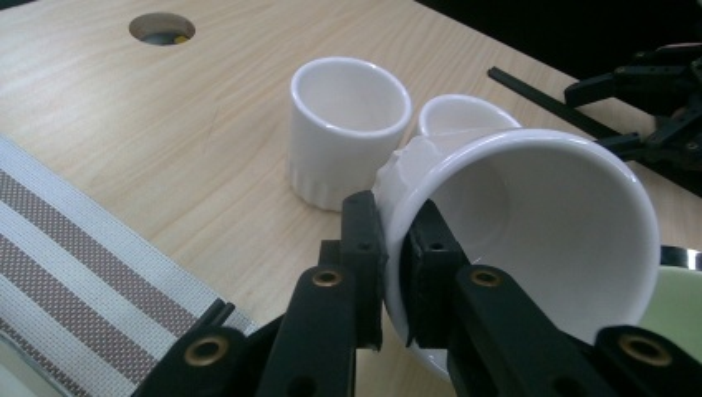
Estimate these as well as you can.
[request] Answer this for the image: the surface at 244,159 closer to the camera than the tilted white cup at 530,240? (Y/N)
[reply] N.
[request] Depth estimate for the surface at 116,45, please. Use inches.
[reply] 10.7
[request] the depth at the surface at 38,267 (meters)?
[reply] 0.168
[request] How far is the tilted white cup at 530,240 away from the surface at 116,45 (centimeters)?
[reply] 31.2
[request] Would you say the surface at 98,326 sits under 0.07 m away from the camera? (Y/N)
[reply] N.
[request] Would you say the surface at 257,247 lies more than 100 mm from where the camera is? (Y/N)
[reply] Y.
